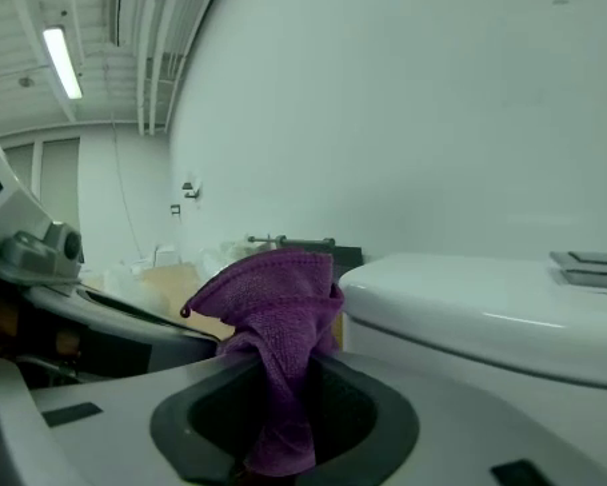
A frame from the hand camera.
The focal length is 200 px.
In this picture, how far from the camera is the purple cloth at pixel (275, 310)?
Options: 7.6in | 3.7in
3.7in
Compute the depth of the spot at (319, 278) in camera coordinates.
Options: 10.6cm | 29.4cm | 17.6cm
10.6cm
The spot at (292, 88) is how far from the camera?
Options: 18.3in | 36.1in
18.3in
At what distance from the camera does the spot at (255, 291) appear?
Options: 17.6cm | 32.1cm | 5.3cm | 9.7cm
9.7cm
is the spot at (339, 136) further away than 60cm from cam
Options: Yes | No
No
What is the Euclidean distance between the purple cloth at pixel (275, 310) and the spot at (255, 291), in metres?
0.014m
